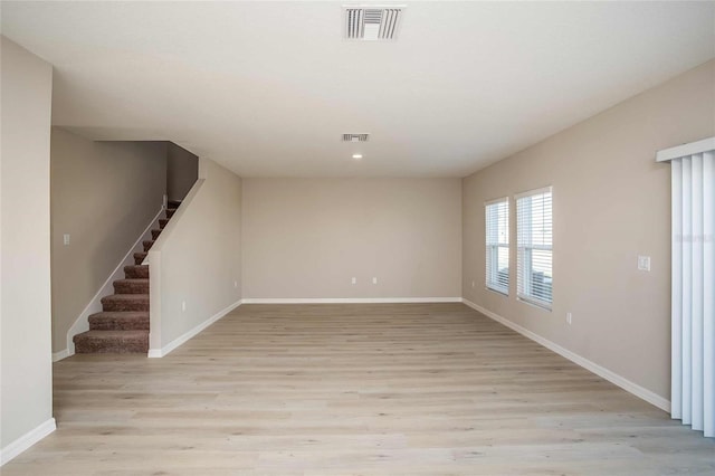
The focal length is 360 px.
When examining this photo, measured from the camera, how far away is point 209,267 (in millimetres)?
5430

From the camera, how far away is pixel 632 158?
10.0 feet

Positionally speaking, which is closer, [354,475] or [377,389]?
[354,475]

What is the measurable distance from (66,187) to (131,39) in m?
2.82

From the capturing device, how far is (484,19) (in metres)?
1.92

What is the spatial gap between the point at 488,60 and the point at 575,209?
2.21 metres

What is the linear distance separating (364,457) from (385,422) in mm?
433

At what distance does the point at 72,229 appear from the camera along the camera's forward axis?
4.15 m

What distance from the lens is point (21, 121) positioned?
219cm

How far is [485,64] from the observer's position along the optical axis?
94.6 inches

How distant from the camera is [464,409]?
277cm

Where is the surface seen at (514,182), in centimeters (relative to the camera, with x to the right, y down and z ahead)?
(225, -79, 515)

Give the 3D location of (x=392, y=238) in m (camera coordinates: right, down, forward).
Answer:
(0.72, 0.01, 7.29)

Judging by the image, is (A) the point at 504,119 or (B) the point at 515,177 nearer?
(A) the point at 504,119

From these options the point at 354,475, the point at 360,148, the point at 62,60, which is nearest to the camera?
the point at 354,475

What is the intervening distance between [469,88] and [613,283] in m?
2.20

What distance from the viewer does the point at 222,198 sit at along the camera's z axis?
5.99 meters

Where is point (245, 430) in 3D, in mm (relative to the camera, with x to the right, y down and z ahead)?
(-775, 1331, 2477)

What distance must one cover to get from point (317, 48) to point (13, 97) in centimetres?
185

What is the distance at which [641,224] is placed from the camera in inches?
117

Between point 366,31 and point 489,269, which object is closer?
point 366,31

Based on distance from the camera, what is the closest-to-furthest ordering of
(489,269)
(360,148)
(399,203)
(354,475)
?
(354,475)
(360,148)
(489,269)
(399,203)

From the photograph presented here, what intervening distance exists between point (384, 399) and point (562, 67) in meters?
2.80
